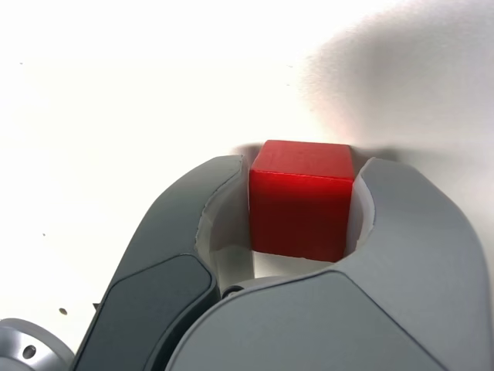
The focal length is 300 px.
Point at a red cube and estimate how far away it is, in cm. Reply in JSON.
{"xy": [302, 200], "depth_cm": 11.3}
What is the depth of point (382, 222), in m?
0.07
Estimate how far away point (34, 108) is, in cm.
18.0
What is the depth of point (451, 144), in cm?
13.2
